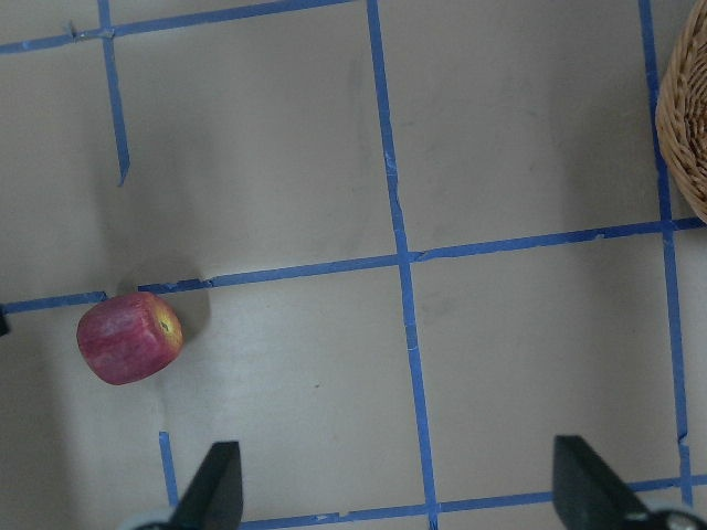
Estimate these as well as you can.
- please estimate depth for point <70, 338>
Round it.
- 49 cm
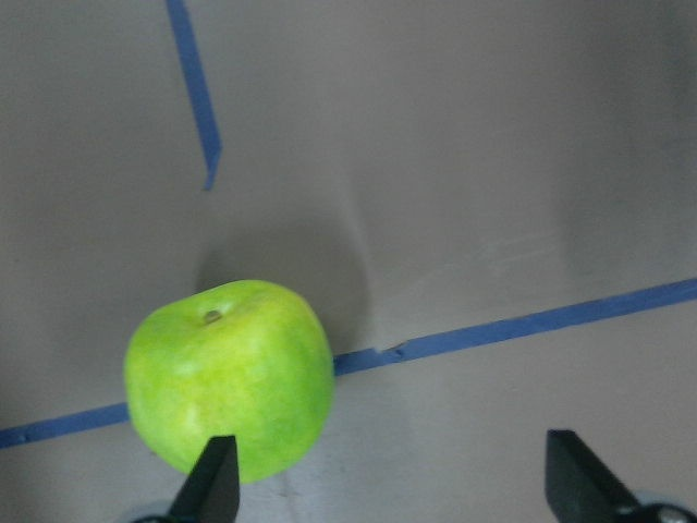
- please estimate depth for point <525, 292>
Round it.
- 24 cm
